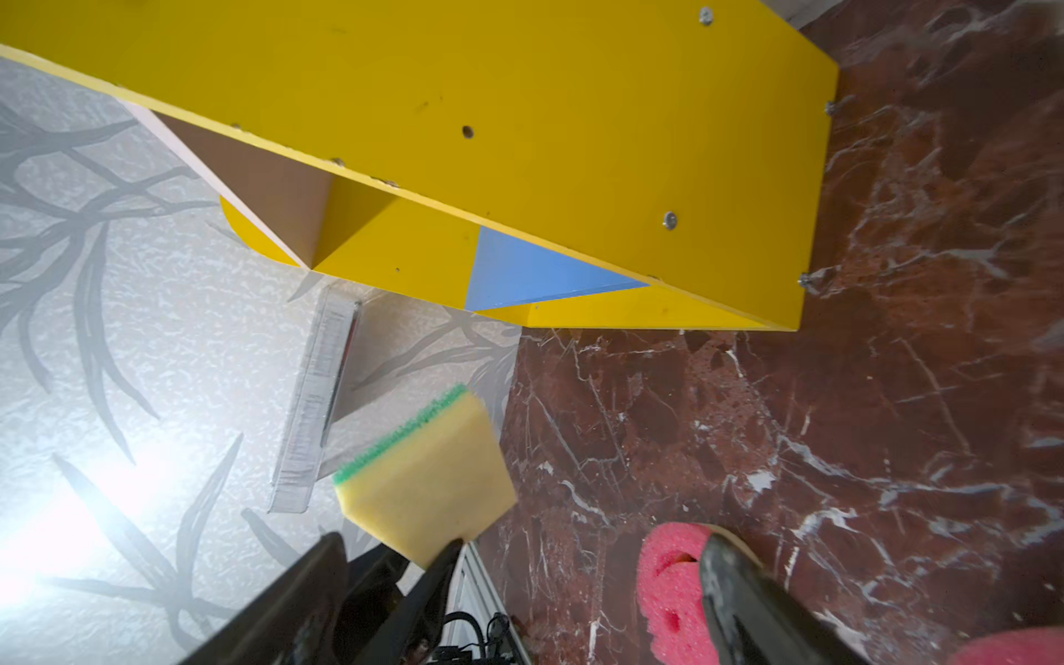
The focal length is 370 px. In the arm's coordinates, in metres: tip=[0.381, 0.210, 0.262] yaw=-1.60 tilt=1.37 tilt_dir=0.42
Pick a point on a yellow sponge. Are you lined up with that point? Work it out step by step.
Yellow sponge: pixel (426, 488)
Where the gripper would land if lowered straight down: (983, 578)
Error right in the image ≈ -0.085 m
Error up in the image ≈ 0.033 m
Image right, in the arm's axes = (cos(yaw), sin(yaw)) = (cos(-1.60), sin(-1.60)) = (-0.029, -1.000)
Image up, in the arm's axes = (-sin(yaw), cos(yaw)) = (1.000, -0.029)
Move = error right × image right + error up × image up = -0.085 × (-0.029, -1.000) + 0.033 × (1.000, -0.029) = (0.035, 0.084) m
New position = tip + move = (0.381, 0.210) + (0.035, 0.084) = (0.416, 0.294) m
Distance to move = √(0.035² + 0.084²) = 0.091 m
Lined up (within 0.02 m)? 0.091 ≥ 0.02, so no
